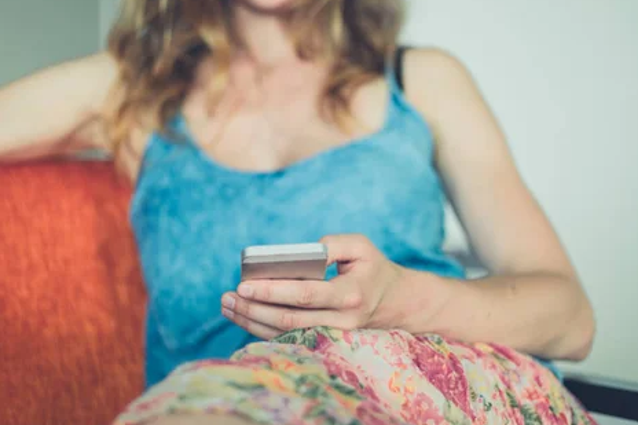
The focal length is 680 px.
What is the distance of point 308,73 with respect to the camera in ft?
3.38

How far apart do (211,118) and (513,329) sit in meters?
0.52

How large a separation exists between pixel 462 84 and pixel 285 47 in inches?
11.3

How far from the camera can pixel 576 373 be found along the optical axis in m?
0.90

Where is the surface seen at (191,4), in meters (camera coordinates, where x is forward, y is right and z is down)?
(1.07, -0.20, -0.33)

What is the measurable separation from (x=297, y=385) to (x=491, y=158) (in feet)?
1.88

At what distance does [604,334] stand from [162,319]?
902mm

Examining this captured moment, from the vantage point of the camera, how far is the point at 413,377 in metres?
0.56

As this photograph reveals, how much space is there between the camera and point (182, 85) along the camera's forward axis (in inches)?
40.9

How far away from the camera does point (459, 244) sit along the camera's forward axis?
1.47 meters

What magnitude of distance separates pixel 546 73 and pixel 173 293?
2.86 feet

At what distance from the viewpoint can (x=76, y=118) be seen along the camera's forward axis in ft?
3.31

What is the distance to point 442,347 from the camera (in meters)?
0.64

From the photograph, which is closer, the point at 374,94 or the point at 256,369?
the point at 256,369

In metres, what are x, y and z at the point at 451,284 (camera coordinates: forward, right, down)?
(0.72, 0.14, 0.08)

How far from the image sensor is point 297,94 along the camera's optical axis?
1.00 metres

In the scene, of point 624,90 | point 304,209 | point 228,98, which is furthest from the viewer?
point 624,90

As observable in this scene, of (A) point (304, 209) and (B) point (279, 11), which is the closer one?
(A) point (304, 209)

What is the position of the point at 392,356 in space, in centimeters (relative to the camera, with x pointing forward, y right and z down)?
(56, 6, 12)

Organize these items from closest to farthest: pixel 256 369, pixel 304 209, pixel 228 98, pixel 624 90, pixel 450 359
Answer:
pixel 256 369 < pixel 450 359 < pixel 304 209 < pixel 228 98 < pixel 624 90

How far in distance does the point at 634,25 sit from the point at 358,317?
3.13 ft

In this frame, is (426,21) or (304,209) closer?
(304,209)

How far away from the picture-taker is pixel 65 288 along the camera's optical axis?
930 millimetres
